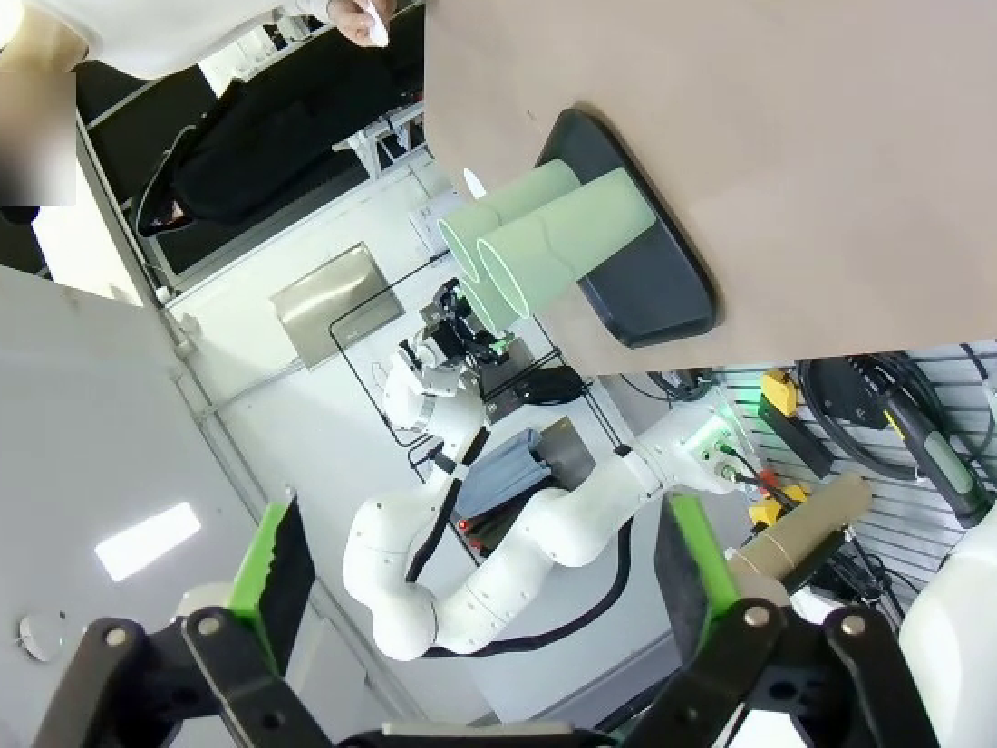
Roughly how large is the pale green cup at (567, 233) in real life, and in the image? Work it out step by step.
Real size ≈ 16.4 cm
Endpoints: (495, 285), (634, 187)
Apparent size = √((634 − 495)² + (285 − 187)²) = 170 px
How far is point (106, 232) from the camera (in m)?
3.543
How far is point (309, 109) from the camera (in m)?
2.423
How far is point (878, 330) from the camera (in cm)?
39.0
